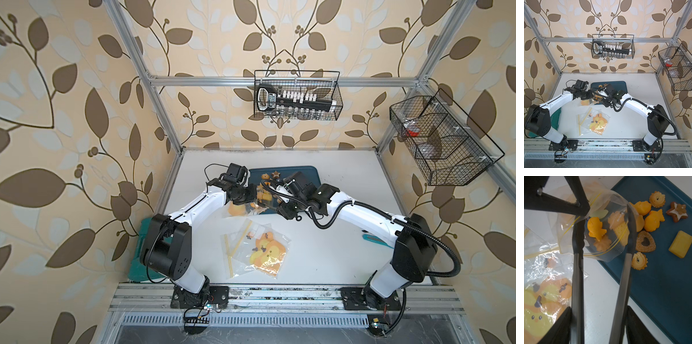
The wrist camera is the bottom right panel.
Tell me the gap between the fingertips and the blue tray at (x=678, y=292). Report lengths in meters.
0.228

